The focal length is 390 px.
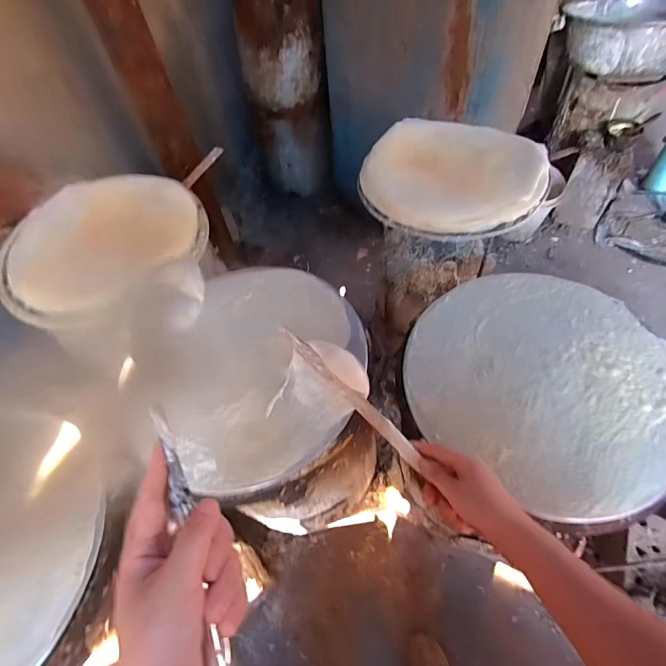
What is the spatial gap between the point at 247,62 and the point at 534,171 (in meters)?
1.440

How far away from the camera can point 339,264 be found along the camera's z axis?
1846mm

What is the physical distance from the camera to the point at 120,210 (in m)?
0.737

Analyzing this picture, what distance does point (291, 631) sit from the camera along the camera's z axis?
107.6 cm

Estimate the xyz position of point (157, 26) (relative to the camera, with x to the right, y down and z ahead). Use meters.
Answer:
(-0.683, -1.191, 1.498)

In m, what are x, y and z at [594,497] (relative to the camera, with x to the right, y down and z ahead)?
(0.310, 0.195, 0.458)

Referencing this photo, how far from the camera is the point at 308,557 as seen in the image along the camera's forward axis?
116.4cm

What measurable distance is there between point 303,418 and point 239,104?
195.2 cm

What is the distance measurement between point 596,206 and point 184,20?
204.0cm

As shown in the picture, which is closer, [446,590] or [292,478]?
[292,478]

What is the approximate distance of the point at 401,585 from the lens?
1150mm

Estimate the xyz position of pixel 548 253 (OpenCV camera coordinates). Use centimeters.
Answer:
(106.7, -39.1, 191.2)

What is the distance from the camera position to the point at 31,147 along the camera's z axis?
1022 mm

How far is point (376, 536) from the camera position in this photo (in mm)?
1201

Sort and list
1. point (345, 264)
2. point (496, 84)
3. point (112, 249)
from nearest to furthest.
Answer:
1. point (112, 249)
2. point (496, 84)
3. point (345, 264)

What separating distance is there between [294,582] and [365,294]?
42.51 inches

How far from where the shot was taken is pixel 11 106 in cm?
96.0

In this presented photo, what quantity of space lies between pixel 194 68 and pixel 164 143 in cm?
75.2

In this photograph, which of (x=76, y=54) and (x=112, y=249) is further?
(x=76, y=54)

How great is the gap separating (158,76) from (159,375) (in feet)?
3.419

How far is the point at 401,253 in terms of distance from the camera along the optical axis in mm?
1002

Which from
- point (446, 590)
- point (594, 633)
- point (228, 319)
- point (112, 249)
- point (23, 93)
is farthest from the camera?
point (446, 590)

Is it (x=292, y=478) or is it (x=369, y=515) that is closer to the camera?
(x=292, y=478)
